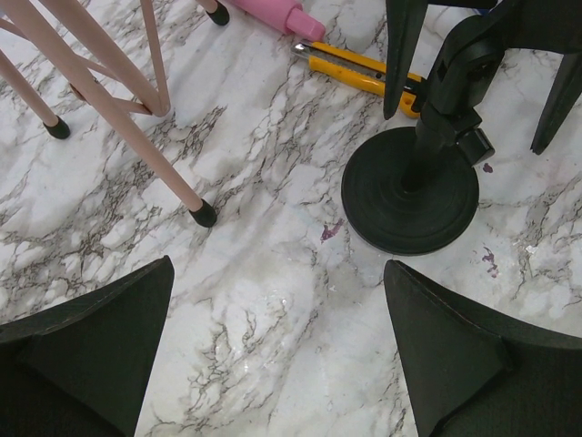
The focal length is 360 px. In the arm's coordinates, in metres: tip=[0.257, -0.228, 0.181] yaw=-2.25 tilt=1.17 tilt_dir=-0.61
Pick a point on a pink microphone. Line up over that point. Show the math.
Pink microphone: pixel (285, 15)
Going straight down, the gripper lands at: (318, 299)
Offset right in the image ≈ -0.024 m
Offset up in the image ≈ 0.273 m
Image right, in the arm's axes = (cos(yaw), sin(yaw)) = (cos(-2.25), sin(-2.25)) = (-0.628, -0.778)
Image up, in the arm's axes = (-sin(yaw), cos(yaw)) = (0.778, -0.628)
Move = offset right × image right + offset up × image up = -0.024 × (-0.628, -0.778) + 0.273 × (0.778, -0.628) = (0.227, -0.153) m
Target = tip + move = (0.257, -0.228) + (0.227, -0.153) = (0.484, -0.381) m
Distance to move = √(0.227² + (-0.153)²) = 0.274 m
Lined up to begin with (within 0.02 m)? 0.274 ≥ 0.02, so no
